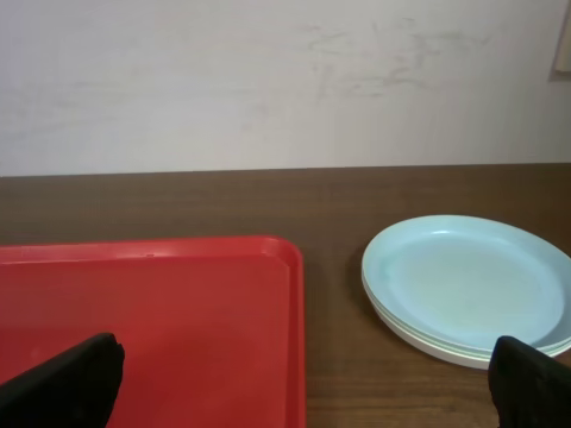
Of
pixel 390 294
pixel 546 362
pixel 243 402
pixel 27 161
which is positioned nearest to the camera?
pixel 546 362

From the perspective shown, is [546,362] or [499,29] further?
[499,29]

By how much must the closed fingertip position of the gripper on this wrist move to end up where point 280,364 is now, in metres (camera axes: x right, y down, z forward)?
(-0.008, 0.080, 0.199)

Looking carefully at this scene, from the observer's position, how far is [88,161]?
636 millimetres

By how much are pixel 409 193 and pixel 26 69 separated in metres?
0.575

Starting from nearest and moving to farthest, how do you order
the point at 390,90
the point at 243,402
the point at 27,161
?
the point at 243,402 → the point at 390,90 → the point at 27,161

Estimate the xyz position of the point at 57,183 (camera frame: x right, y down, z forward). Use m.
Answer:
(-0.360, -0.048, 0.624)

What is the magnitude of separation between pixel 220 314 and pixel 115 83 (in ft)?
1.327

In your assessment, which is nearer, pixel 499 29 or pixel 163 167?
pixel 499 29

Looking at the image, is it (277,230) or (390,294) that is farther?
(277,230)

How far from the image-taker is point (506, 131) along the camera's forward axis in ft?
1.847

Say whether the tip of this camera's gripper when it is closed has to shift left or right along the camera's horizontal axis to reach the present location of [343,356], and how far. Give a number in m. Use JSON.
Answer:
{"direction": "right", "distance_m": 0.041}

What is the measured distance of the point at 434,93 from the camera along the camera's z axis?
0.544 m

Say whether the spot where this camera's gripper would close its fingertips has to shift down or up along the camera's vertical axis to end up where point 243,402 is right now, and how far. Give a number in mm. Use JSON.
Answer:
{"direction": "down", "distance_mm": 96}

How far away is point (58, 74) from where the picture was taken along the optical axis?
1.865 feet

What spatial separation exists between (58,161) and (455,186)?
61.8cm

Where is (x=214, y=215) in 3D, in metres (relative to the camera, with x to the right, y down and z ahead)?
(-0.090, 0.002, 0.502)

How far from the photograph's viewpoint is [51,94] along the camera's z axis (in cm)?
58.4

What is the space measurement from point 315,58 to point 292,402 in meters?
0.440

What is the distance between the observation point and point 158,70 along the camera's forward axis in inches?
21.89

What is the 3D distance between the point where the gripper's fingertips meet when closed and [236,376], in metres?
0.215

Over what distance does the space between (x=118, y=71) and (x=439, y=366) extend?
552mm

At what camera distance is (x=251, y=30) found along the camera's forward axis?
0.521 metres

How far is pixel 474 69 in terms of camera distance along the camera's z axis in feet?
1.717

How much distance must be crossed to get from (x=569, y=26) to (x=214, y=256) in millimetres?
536

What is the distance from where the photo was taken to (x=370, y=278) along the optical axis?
33.8cm

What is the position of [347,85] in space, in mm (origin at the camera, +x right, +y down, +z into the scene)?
(90, -185, 547)
